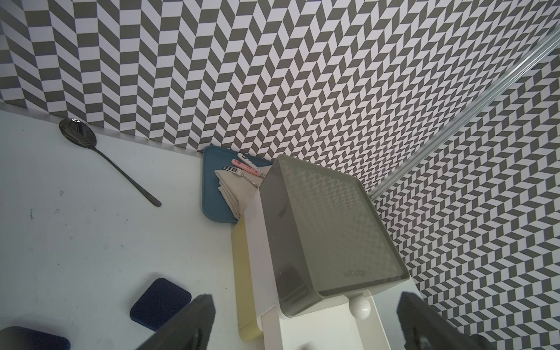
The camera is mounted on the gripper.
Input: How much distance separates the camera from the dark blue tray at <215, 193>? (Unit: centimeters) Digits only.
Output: 43.9
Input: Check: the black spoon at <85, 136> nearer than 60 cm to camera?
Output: Yes
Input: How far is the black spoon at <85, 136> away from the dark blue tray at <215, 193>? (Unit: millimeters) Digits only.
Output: 230
